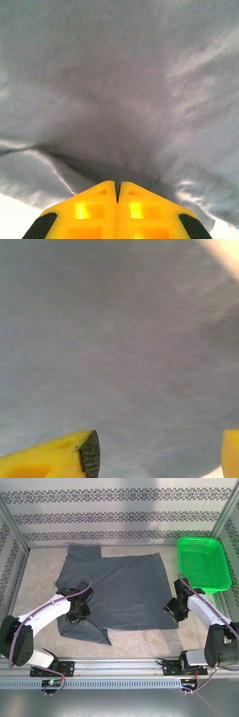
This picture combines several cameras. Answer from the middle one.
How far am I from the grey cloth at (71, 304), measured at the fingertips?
approx 7.6 cm
